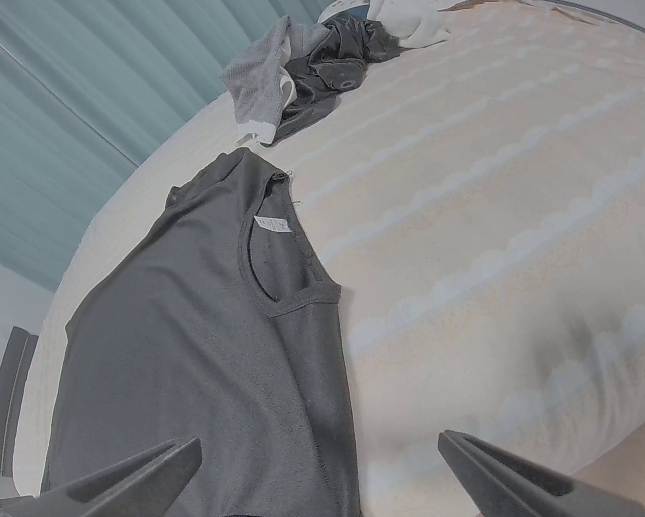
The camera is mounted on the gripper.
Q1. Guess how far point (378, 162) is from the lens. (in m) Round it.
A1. Point (378, 162) sits about 0.25 m away.

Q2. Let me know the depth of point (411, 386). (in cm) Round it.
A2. 12 cm, roughly.

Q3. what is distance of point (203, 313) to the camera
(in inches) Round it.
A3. The depth is 9 in.

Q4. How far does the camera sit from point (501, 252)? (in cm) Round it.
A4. About 15 cm.

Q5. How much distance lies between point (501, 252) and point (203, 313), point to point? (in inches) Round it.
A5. I'd say 10 in.

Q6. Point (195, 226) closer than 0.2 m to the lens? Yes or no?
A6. no

